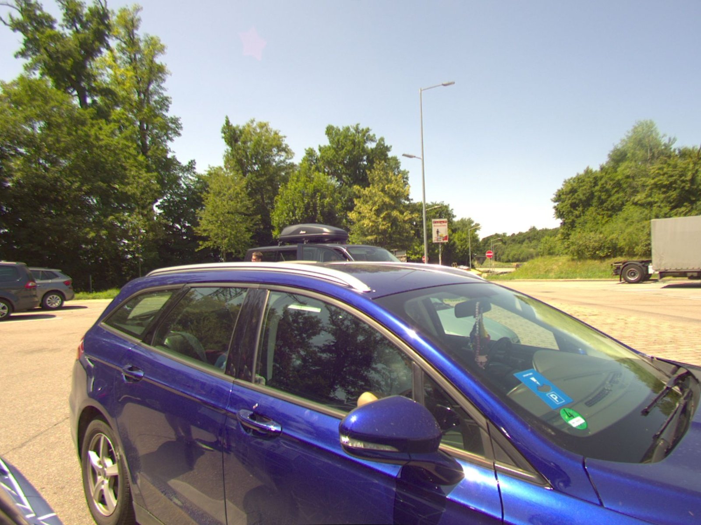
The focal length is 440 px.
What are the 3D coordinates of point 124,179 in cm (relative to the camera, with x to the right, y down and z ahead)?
(-1443, -519, 2818)

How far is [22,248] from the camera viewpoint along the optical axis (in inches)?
985

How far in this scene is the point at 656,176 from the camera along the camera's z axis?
122 feet

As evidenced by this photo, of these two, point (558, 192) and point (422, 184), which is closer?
point (422, 184)

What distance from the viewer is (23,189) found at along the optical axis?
26837 mm

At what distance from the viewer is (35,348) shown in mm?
8397

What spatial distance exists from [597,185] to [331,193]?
30571 millimetres

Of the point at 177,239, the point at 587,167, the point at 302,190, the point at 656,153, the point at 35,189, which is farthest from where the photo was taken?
the point at 587,167

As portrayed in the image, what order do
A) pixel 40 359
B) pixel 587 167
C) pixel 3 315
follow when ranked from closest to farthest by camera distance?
pixel 40 359 → pixel 3 315 → pixel 587 167

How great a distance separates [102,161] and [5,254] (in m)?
7.28

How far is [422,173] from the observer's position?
27051 mm

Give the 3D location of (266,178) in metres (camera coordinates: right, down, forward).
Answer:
(-9.95, -9.72, 51.84)

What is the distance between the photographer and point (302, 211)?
1347 inches

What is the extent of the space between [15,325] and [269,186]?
129 feet

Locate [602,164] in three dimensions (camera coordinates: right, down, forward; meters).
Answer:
(28.51, -10.75, 48.91)

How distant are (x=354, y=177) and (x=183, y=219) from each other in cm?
3852

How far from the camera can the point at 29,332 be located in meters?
10.7

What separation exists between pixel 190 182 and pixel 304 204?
1547 cm

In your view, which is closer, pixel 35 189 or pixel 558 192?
pixel 35 189

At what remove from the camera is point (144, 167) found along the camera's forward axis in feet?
105

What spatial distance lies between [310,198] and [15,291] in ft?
78.1

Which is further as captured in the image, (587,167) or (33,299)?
(587,167)

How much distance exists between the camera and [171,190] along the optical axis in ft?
127
